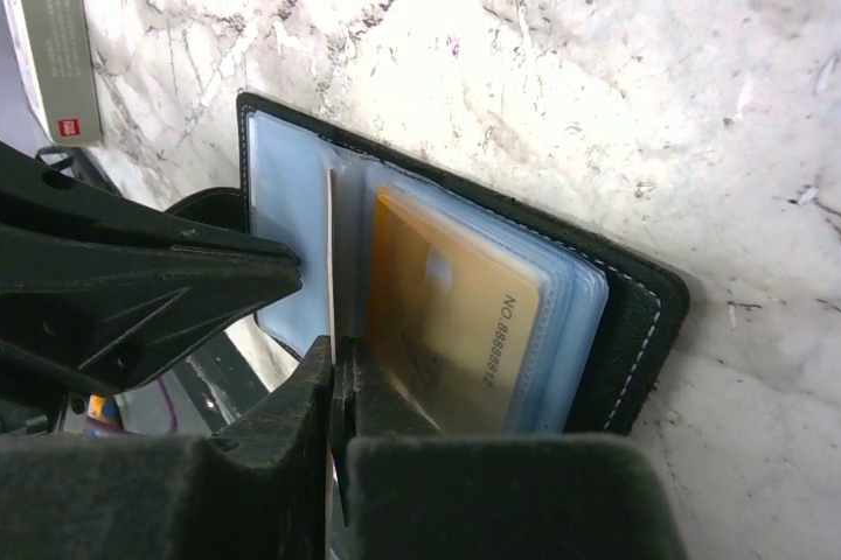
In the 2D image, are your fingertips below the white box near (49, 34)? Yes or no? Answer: yes
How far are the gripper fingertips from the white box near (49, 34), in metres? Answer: 0.297
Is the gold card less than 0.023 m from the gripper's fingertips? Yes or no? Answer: no
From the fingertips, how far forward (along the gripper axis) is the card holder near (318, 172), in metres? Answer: 0.045
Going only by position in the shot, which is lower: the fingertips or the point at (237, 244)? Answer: the fingertips
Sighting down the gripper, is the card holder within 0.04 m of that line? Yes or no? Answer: yes
